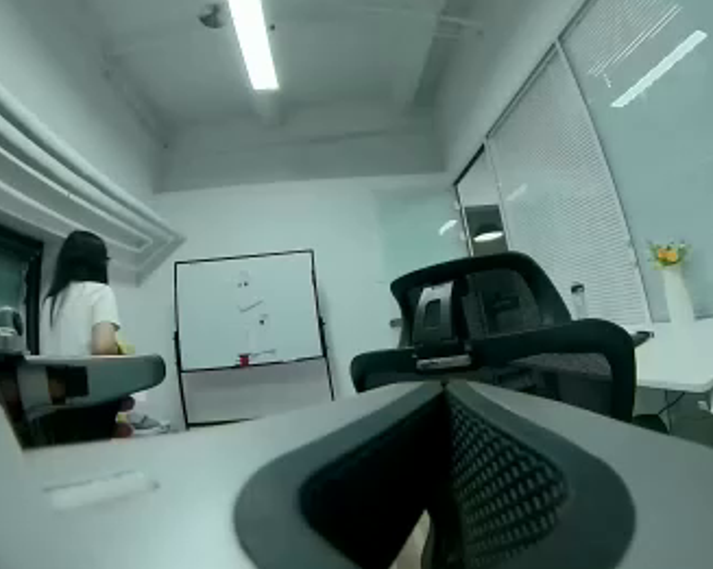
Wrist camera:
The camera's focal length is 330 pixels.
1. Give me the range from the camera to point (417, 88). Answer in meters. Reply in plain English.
The camera is separated from point (417, 88) by 3.01 m.
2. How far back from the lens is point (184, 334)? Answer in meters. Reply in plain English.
In camera coordinates, point (184, 334) has a depth of 2.74 m.
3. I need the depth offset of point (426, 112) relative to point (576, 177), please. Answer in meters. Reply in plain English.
Compared with point (576, 177), point (426, 112) is farther from the lens by 1.95 m.
